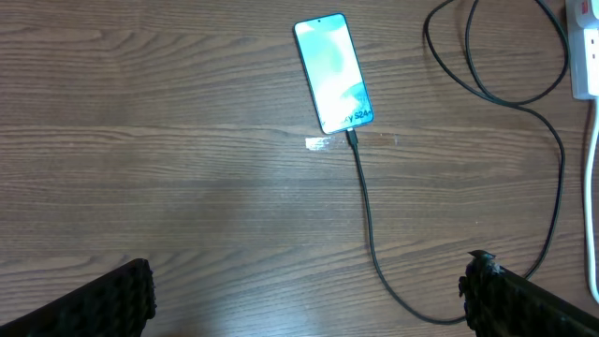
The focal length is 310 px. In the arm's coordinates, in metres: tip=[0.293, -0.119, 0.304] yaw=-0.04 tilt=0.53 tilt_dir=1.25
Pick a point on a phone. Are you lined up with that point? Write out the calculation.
Phone: at (325, 45)
Where the gripper would land: (261, 205)
Error right in the picture ≈ 0.081 m
Error up in the picture ≈ 0.218 m
Picture right, in the arm's axes = (cos(yaw), sin(yaw)) = (cos(-0.04), sin(-0.04)) = (0.999, -0.040)
Picture up, in the arm's axes = (-sin(yaw), cos(yaw)) = (0.040, 0.999)
Move = error right × picture right + error up × picture up = 0.081 × (0.999, -0.040) + 0.218 × (0.040, 0.999) = (0.090, 0.215) m
Target = tip + move = (0.293, -0.119) + (0.090, 0.215) = (0.383, 0.096) m
Length of the move = √(0.090² + 0.215²) = 0.233 m
Lined up (within 0.02 m)? 0.233 ≥ 0.02, so no
